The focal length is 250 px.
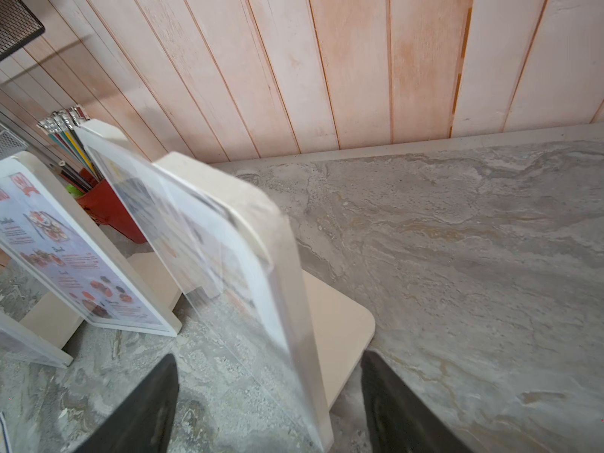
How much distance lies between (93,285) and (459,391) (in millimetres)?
343

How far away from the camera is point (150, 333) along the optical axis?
30.5 centimetres

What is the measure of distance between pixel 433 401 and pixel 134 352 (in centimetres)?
32.6

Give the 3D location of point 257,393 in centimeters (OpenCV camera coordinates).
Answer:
(-4.3, 14.5, 23.5)

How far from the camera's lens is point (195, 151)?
47.2 cm

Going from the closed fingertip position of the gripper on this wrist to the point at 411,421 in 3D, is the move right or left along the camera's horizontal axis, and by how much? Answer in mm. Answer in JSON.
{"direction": "right", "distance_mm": 38}

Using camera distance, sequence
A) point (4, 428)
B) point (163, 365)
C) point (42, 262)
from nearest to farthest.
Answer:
point (163, 365), point (42, 262), point (4, 428)

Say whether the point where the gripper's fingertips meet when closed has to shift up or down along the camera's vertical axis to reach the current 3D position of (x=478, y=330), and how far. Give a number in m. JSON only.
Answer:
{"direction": "down", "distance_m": 0.024}

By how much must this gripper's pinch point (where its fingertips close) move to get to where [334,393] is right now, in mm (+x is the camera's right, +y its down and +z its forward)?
(36, 76, 116)

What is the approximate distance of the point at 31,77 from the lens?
1.384ft

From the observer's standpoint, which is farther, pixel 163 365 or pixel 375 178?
pixel 375 178

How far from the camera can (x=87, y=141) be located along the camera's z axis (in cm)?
12.5

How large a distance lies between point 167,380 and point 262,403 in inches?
7.08

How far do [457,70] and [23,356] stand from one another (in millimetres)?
664

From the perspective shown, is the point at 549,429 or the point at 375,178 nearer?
the point at 549,429

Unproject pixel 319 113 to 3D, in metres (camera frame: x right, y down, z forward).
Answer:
(0.022, -0.147, 0.354)

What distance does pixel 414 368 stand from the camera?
0.691 ft

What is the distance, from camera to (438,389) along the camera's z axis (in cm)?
20.0

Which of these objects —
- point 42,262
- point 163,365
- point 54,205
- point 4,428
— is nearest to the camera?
point 163,365

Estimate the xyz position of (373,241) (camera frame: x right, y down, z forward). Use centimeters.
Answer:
(7.2, 1.4, 27.6)

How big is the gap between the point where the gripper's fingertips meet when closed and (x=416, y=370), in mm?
160

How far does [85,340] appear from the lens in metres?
0.34

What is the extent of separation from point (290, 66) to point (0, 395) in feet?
2.02

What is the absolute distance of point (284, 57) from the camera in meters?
0.31

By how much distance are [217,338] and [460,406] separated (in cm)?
22.1

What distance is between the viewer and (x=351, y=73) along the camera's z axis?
0.30m

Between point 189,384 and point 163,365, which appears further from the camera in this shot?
point 189,384
